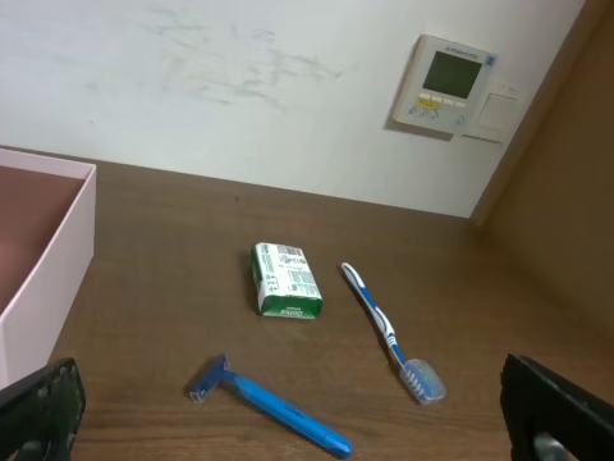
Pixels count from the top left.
In this photo, of pixel (39, 179) and pixel (361, 208), the more distant one is pixel (361, 208).
In this photo, of pixel (247, 117) and pixel (532, 328), the more distant one is pixel (247, 117).
Measured from the camera, pixel (335, 28) is 0.559 meters away.
distance from pixel (361, 208) to pixel (532, 328) is roughly 0.297 meters
Pixel (170, 31) lies at a distance from pixel (109, 127) of about 0.152 meters.
Seen from the camera, pixel (170, 31) lies at a depth of 0.508 meters.
The z-distance from the camera to pixel (109, 127) is 0.547 meters.
Pixel (247, 117) lies at a distance from pixel (39, 179) of about 0.314 meters.
